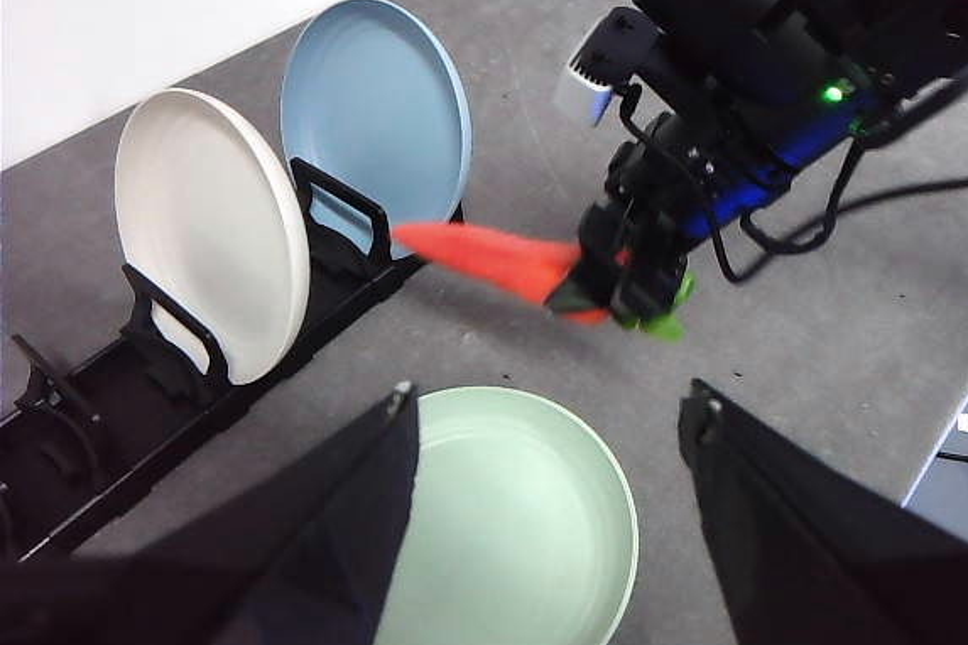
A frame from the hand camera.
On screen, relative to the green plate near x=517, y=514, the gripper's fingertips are higher.
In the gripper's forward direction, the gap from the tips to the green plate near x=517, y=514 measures 10.7 inches.
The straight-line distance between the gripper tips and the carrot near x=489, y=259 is 13.6 inches.
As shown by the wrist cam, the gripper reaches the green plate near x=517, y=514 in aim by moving down.
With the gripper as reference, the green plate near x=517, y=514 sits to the left.
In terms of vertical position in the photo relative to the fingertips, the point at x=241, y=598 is further down.
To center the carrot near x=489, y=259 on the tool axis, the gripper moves 1.6 inches to the left and 3.9 inches down.
